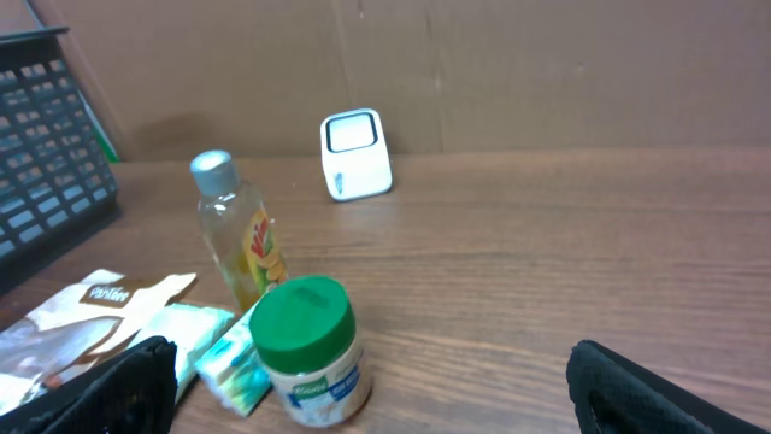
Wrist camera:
To reach the green lid near (301, 321) in this image, which way should the bottle near (236, 227) go vertically? down
Tell me if the jar near (309, 347) is on the right or left side of the gripper as shown in the photo. left
Direction in the image for moving the jar near (309, 347) to the bottle near (236, 227)? Answer up or down. up
Which sideways move, left or right, lines the gripper up with the bottle near (236, 227)? left
Should the gripper move to the right or to the left in order to pull away from the green lid near (301, 321)? right
